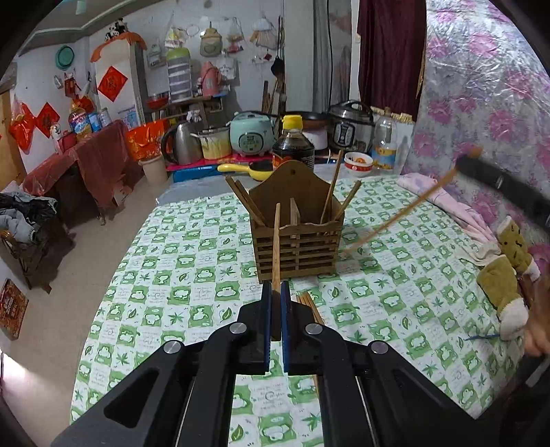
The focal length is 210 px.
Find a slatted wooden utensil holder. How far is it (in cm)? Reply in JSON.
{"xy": [308, 246], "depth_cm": 34.1}
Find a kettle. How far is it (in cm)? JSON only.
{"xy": [186, 149], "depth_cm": 94.2}
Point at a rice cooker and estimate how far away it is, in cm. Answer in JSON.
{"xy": [251, 134], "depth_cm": 88.8}
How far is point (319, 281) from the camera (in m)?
0.373
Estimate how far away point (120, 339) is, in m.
0.256
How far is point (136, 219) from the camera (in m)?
1.441
